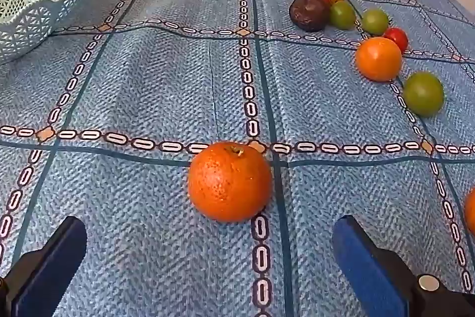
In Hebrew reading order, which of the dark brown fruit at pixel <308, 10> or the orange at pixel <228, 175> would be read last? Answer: the orange
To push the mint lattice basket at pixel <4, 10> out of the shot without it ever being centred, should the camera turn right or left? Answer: right
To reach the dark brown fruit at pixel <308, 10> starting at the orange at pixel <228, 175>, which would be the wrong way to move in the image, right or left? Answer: left
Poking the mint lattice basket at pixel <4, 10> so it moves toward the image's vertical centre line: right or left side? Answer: left
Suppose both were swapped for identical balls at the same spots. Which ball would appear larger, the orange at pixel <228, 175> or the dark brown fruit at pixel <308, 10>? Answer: the orange
